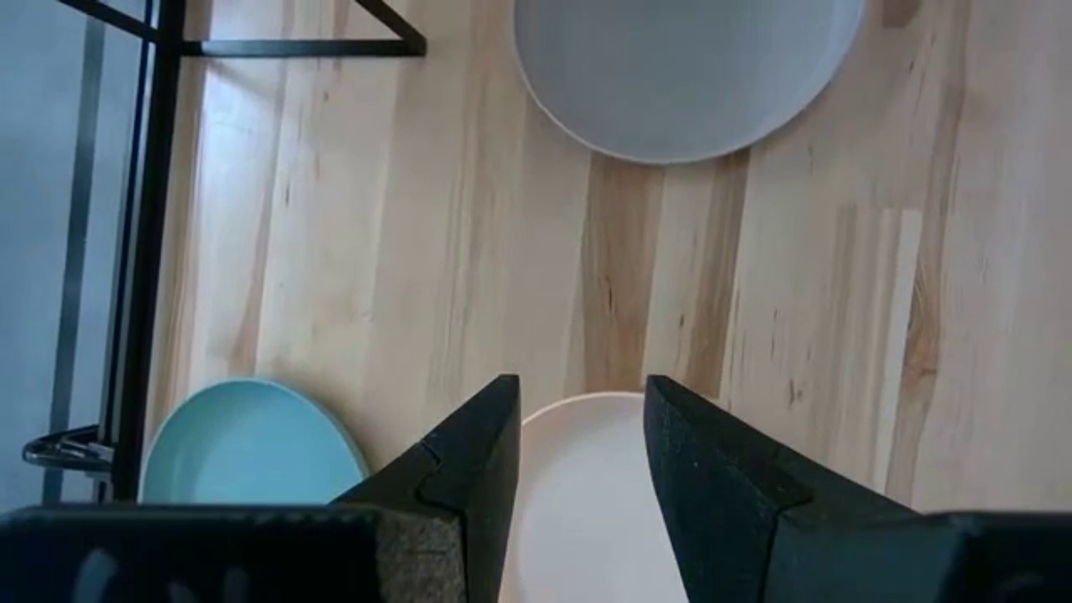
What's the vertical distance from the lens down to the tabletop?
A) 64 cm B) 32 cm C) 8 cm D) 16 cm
B) 32 cm
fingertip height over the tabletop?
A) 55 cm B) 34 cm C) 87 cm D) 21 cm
D) 21 cm
